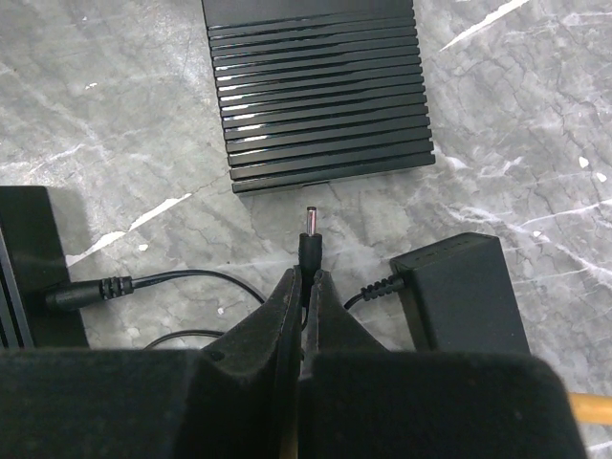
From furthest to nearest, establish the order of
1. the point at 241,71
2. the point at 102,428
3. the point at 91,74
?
the point at 91,74 → the point at 241,71 → the point at 102,428

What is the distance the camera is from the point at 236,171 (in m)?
0.13

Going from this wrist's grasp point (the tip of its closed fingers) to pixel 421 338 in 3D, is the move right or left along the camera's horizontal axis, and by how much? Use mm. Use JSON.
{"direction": "right", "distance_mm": 40}

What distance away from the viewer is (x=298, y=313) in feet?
0.34

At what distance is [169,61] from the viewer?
0.487ft

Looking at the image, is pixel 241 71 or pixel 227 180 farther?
pixel 227 180

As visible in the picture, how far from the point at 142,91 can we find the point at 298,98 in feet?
0.20

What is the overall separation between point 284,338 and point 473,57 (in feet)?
0.44

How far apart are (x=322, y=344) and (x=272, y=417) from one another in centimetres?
2.6

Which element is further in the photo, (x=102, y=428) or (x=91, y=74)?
(x=91, y=74)

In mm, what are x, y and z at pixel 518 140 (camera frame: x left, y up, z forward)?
(-86, 36, 162)

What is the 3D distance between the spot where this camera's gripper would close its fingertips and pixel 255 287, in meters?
0.02

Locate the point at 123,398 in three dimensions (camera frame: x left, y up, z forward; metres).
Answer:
(0.014, -0.013, 0.032)

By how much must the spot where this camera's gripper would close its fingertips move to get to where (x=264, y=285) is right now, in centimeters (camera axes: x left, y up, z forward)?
(1.7, -0.3, 0.8)

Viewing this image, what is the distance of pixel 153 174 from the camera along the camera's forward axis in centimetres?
15.1

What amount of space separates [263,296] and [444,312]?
0.07 m

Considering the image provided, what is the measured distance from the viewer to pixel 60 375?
3.3cm

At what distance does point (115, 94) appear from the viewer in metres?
0.15

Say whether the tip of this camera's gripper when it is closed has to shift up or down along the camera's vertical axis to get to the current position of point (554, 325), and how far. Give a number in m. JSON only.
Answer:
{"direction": "down", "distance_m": 0.023}

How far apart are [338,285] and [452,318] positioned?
44 millimetres

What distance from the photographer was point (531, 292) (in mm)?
168

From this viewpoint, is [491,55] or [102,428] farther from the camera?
[491,55]

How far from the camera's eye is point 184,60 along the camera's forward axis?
0.489 feet

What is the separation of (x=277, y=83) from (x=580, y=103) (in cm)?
12.6

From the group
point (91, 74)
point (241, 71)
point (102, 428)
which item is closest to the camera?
point (102, 428)

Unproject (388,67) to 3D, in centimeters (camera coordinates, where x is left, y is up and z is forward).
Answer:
(-2.6, 5.1, 13.0)

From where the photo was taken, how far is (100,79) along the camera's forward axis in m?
0.15
